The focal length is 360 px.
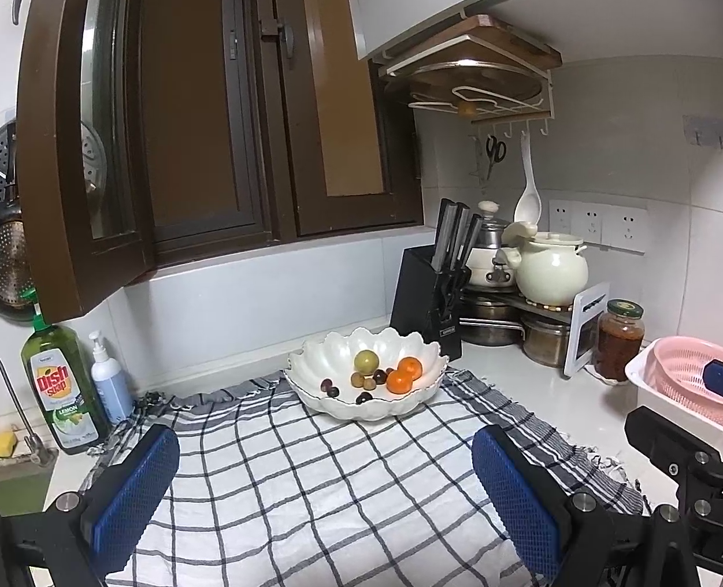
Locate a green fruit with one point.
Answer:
(365,360)

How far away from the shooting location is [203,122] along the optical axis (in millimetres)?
686

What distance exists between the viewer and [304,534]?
0.325 meters

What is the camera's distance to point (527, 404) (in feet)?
1.792

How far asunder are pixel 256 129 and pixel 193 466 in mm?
694

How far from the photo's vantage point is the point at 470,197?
89.9cm

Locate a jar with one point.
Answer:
(618, 331)

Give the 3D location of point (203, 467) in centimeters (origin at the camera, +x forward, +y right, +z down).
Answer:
(43.3, -22.6, 25.0)

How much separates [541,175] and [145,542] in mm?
1019

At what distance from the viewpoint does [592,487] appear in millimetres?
336

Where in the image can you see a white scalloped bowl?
(329, 404)

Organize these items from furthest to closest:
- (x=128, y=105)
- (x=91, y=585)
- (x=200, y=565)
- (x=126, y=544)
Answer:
(x=128, y=105) > (x=200, y=565) > (x=126, y=544) > (x=91, y=585)

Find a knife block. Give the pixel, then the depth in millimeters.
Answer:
(430,303), 669 millimeters

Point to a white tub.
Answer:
(675,418)

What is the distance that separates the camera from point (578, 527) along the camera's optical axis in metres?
0.056

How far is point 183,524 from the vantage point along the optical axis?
0.323 meters

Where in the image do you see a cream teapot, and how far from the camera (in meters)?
(552, 271), 0.595 meters

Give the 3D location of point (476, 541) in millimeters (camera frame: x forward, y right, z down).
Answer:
(300, 132, 260)

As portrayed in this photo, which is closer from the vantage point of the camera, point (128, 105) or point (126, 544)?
point (126, 544)

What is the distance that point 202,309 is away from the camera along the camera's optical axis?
62.6 cm

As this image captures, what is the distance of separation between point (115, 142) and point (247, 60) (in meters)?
0.396

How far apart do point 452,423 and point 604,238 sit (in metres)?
0.530

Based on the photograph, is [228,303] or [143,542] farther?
[228,303]
